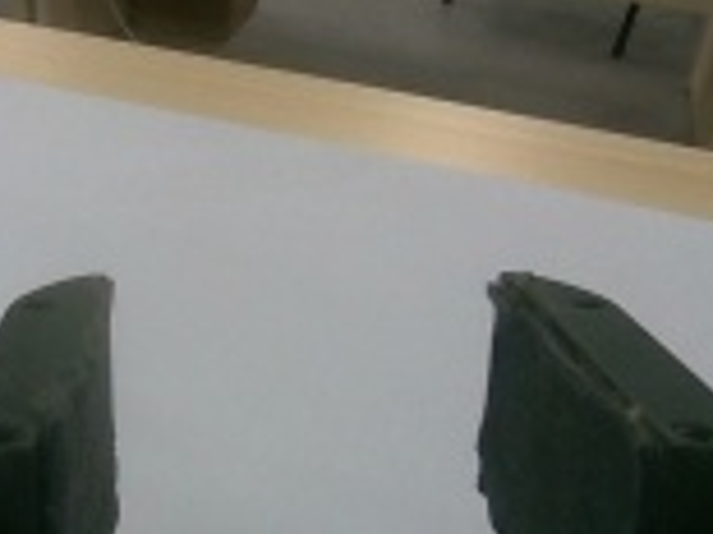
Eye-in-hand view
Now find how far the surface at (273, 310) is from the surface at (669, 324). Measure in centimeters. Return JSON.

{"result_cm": 10.9}

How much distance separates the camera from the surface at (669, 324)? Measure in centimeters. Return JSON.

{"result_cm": 28.9}

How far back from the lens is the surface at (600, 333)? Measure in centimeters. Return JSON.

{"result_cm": 9.0}

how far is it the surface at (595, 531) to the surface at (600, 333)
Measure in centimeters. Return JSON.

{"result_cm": 1.7}

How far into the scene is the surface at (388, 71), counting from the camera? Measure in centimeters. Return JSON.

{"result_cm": 205.8}

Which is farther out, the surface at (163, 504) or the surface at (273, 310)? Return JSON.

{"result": "surface at (273, 310)"}

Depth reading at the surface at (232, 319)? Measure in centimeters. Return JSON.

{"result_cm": 26.5}

